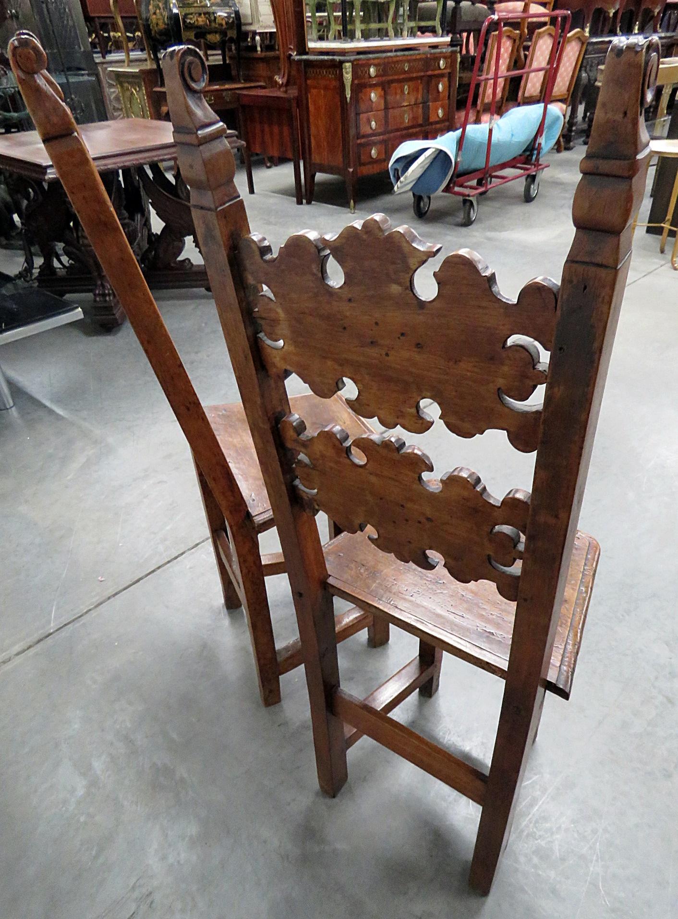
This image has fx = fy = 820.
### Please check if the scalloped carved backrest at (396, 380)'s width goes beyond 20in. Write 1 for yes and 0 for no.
0

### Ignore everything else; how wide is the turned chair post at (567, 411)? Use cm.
5cm.

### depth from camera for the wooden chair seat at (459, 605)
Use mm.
1315mm.

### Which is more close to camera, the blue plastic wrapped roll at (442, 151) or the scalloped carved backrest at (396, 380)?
The scalloped carved backrest.

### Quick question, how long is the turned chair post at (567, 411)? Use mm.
891mm.

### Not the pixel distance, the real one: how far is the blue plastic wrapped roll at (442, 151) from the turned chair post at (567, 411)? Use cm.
403cm.

